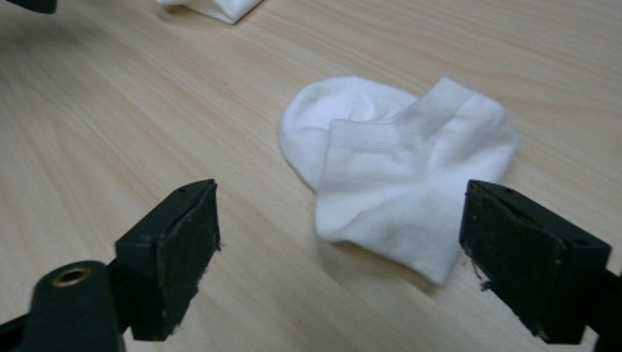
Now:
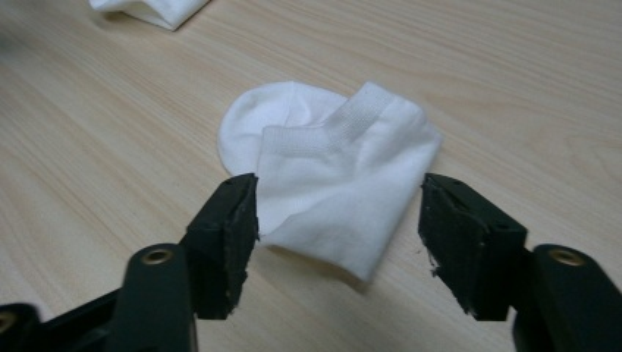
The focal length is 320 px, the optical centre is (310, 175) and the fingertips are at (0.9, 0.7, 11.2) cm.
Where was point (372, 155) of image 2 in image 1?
[447, 154]
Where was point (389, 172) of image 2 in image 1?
[464, 172]
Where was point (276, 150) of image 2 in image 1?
[345, 144]
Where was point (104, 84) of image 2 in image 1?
[166, 74]
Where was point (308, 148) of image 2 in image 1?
[378, 144]
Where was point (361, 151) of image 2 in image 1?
[435, 150]
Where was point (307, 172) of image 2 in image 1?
[377, 168]
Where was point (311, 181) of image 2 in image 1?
[381, 177]
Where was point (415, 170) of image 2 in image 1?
[493, 172]
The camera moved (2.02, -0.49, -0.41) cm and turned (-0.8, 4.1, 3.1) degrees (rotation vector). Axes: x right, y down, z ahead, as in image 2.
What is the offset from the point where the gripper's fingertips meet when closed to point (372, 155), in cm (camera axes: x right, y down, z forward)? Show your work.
In image 1: (447, 154)
Lens distortion: small
With the camera's turn undone = (447, 154) rotated by (0.8, -4.1, -3.1) degrees = (419, 144)
Disparity in x = 419 - 372 = 47 px
Pixels from centre = 419 - 310 = 109 px
Depth = (focal length * move right - pixels from centre * move ahead) / disparity = (320 * 2.02 - 109 * (-0.41)) / 47 = (646.4 - (-44.69)) / 47 = 691.09 / 47 = 14.7 cm
Right of the camera = (x - centre x) * depth / focal length = (372 - 310) * 14.7 / 320 = 2.8 cm
Down from the camera = (y - centre y) * depth / focal length = (155 - 175) * 14.7 / 320 = -0.9 cm
Offset = (right, down, depth) - fingertips = (2.8, -0.9, 14.7) - (0.9, 0.7, 11.2) = (1.9, -1.6, 3.5) cm
Between the fingers? no
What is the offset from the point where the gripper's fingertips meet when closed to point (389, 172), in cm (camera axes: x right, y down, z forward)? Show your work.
In image 1: (464, 172)
Lens distortion: small
With the camera's turn undone = (464, 172) rotated by (0.8, -4.1, -3.1) degrees = (436, 160)
Disparity in x = 436 - 389 = 47 px
Pixels from centre = 436 - 310 = 126 px
Depth = (focal length * move right - pixels from centre * move ahead) / disparity = (320 * 2.02 - 126 * (-0.41)) / 47 = (646.4 - (-51.66)) / 47 = 698.06 / 47 = 14.9 cm
Right of the camera = (x - centre x) * depth / focal length = (389 - 310) * 14.9 / 320 = 3.7 cm
Down from the camera = (y - centre y) * depth / focal length = (172 - 175) * 14.9 / 320 = -0.1 cm
Offset = (right, down, depth) - fingertips = (3.7, -0.1, 14.9) - (0.9, 0.7, 11.2) = (2.8, -0.8, 3.7) cm
Between the fingers? no
